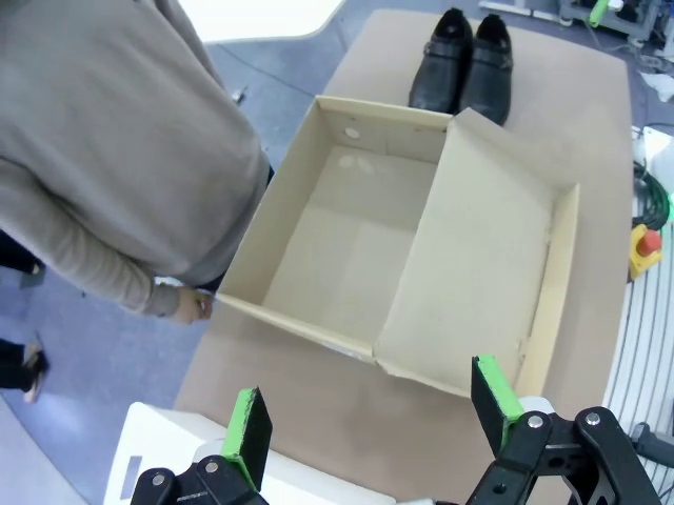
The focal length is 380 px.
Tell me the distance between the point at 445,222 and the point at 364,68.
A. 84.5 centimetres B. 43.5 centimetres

B

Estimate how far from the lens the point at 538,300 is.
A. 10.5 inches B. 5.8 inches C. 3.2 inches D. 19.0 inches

D

